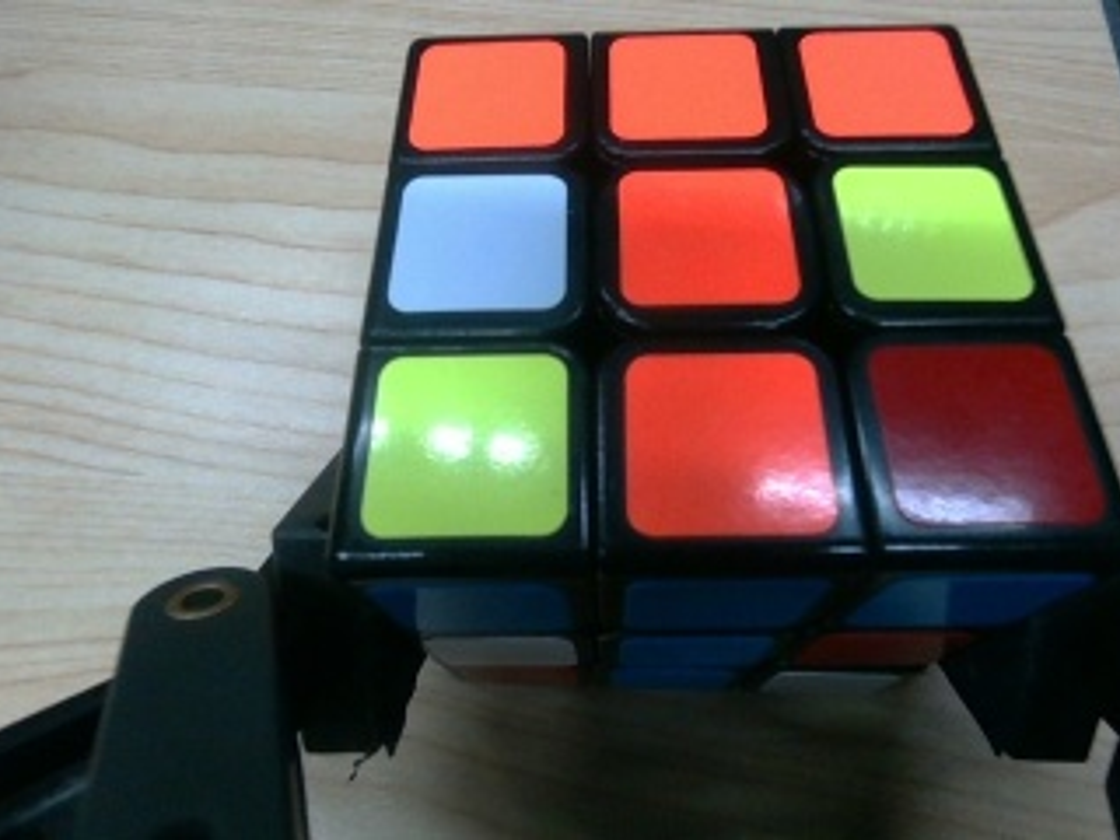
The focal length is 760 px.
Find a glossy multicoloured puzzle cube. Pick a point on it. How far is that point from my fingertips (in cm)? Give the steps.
Where the fingertips would meet: pixel (650, 463), depth ≈ 11.2 cm
Glossy multicoloured puzzle cube: pixel (729, 463), depth ≈ 5.1 cm
Ahead = object depth - fingertip depth = 5.1 - 11.2 = -6.1 cm
Right of the fingertips ≈ 0.0 cm
Down from the fingertips ≈ -0.4 cm
Total distance = sqrt(ahead^2 + right^2 + down^2) = sqrt((-6.1)^2 + 0.0^2 + (-0.4)^2) = 6.1 cm
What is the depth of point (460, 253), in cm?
5.8
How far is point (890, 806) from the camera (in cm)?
9.4
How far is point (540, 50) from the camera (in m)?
0.067
